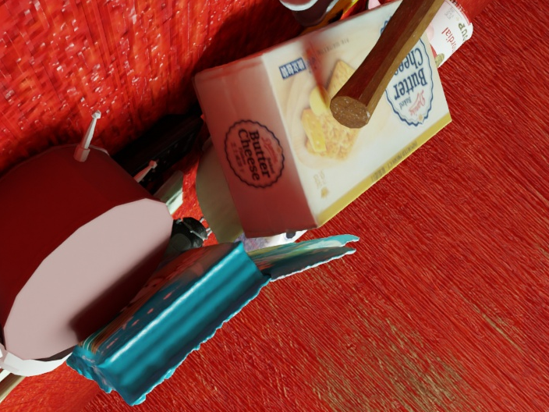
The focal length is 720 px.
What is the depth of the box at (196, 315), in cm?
45.8
